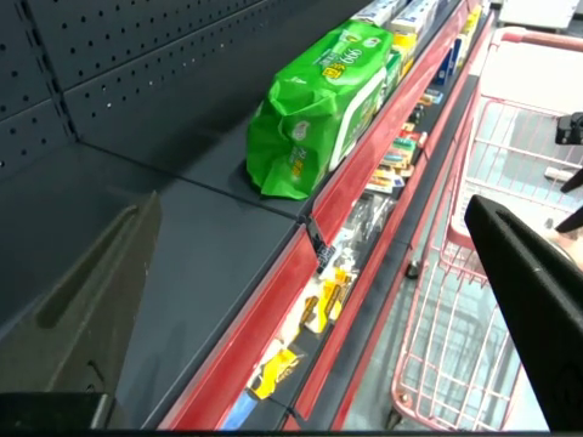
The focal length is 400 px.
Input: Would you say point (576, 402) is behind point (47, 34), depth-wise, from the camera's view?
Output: Nope.
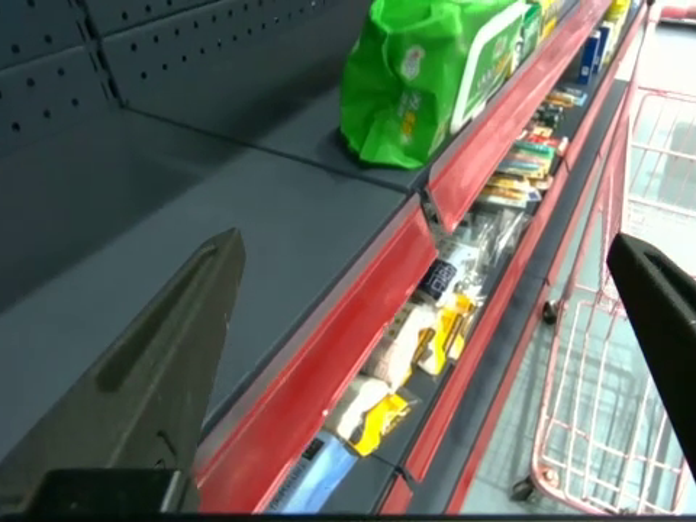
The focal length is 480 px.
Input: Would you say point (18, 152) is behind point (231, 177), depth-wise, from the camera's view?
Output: Yep.
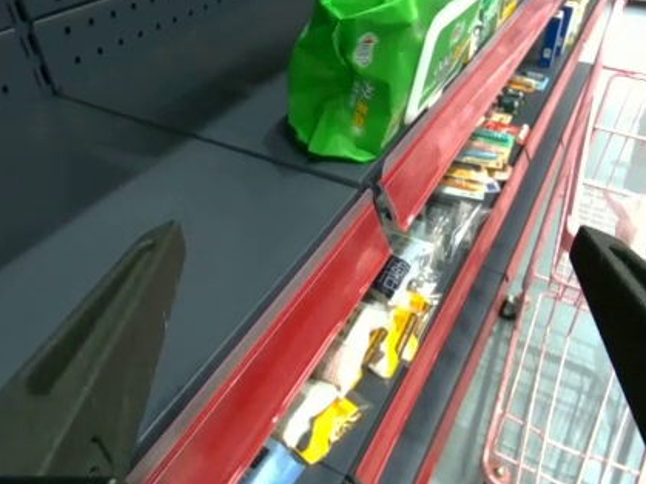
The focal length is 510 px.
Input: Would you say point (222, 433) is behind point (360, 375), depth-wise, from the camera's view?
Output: Nope.
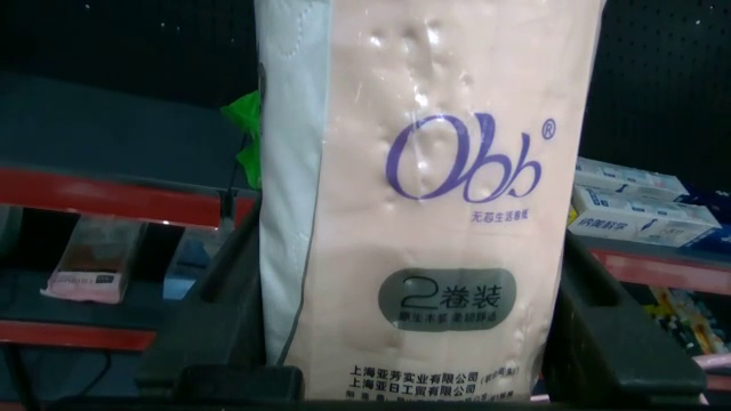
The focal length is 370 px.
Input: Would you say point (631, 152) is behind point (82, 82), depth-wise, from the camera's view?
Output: Yep.
